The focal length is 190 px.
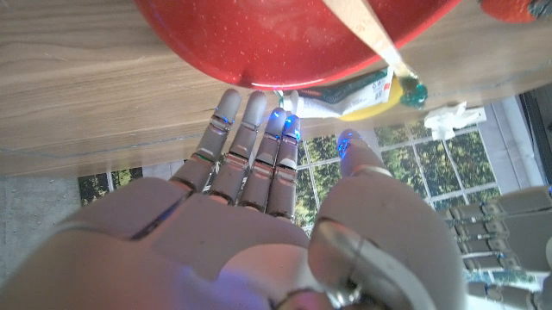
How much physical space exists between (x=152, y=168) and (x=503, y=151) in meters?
1.245

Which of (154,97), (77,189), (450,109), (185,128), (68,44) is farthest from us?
(77,189)

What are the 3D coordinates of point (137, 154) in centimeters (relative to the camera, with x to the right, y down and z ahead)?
(-38.9, -1.8, 53.0)

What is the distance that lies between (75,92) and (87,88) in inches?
0.68

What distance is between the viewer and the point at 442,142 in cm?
70.2

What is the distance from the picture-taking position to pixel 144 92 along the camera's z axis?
9.62 inches

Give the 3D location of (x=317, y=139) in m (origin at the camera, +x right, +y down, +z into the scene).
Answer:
(0.139, -0.072, 0.698)

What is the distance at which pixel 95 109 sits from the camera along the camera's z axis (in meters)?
0.260

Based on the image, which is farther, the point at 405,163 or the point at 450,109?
the point at 405,163

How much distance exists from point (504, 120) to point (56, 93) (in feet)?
3.654

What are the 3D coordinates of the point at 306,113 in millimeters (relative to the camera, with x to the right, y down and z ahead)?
(41, -67, 289)

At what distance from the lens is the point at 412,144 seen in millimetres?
698

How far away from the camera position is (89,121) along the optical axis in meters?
0.292

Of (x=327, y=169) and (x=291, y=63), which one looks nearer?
(x=291, y=63)

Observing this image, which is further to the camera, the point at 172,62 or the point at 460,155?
the point at 460,155

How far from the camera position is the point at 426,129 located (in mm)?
704

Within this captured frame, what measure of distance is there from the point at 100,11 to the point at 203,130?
0.999 feet

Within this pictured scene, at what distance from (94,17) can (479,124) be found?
3.380ft

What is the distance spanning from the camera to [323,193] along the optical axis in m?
0.681

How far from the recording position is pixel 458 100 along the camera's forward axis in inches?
22.26

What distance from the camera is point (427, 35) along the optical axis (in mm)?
247

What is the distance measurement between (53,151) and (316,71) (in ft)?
1.723

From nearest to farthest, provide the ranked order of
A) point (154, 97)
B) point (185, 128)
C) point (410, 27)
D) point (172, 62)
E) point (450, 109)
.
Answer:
point (410, 27), point (172, 62), point (154, 97), point (185, 128), point (450, 109)
